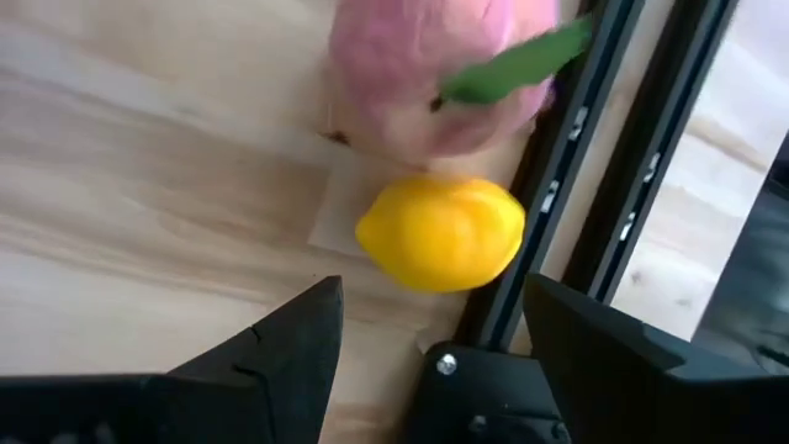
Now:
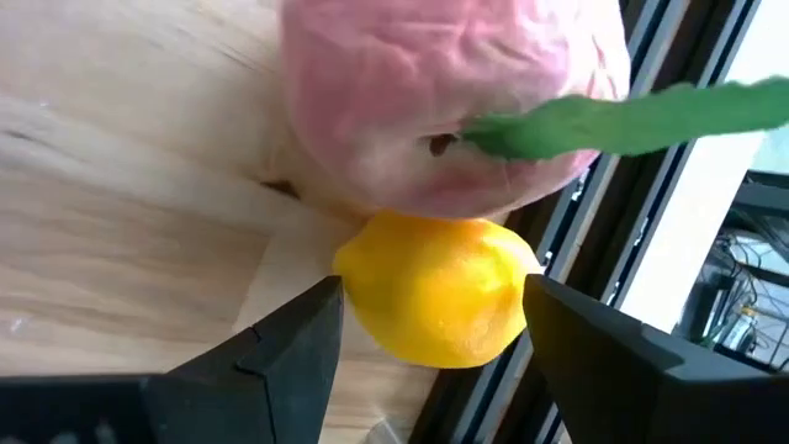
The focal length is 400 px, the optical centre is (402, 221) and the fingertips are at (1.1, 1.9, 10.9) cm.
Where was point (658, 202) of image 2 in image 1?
[668, 139]
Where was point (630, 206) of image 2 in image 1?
[639, 144]
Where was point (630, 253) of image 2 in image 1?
[641, 188]
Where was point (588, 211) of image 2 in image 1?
[589, 148]
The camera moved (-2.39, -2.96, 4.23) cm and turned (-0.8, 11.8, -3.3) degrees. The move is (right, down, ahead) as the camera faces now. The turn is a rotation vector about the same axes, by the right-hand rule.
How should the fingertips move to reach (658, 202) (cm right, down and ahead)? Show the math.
Same point in image 1: (668, 139)
Lens distortion: small
With the camera's turn undone = (668, 139) rotated by (0.8, -11.8, 3.3) degrees = (567, 154)
Parallax in x = 567 - 658 = -91 px
Pixels from centre = 567 - 402 = 165 px
Depth = (focal length * move right - pixels from centre * move ahead) / parallax = (400 * (-2.39) - 165 * 4.23) / (-91) = (-956 - 697.95) / (-91) = -1653.95 / (-91) = 18.2 cm
Right of the camera = (x - centre x) * depth / focal length = (658 - 402) * 18.2 / 400 = 11.6 cm
Down from the camera = (y - centre y) * depth / focal length = (202 - 221) * 18.2 / 400 = -0.9 cm
From the fingertips = (right, down, depth) - fingertips = (11.6, -0.9, 18.2) - (1.1, 1.9, 10.9) = (10.5, -2.8, 7.3) cm
If I closed now, would that point be between the fingertips? no
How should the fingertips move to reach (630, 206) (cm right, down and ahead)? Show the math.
Same point in image 1: (639, 144)
Lens distortion: small
With the camera's turn undone = (639, 144) rotated by (0.8, -11.8, 3.3) degrees = (543, 156)
Parallax in x = 543 - 630 = -87 px
Pixels from centre = 543 - 402 = 141 px
Depth = (focal length * move right - pixels from centre * move ahead) / parallax = (400 * (-2.39) - 141 * 4.23) / (-87) = (-956 - 596.43) / (-87) = -1552.43 / (-87) = 17.8 cm
Right of the camera = (x - centre x) * depth / focal length = (630 - 402) * 17.8 / 400 = 10.1 cm
Down from the camera = (y - centre y) * depth / focal length = (206 - 221) * 17.8 / 400 = -0.7 cm
From the fingertips = (right, down, depth) - fingertips = (10.1, -0.7, 17.8) - (1.1, 1.9, 10.9) = (9.0, -2.6, 6.9) cm
If I closed now, would that point be between the fingertips? no
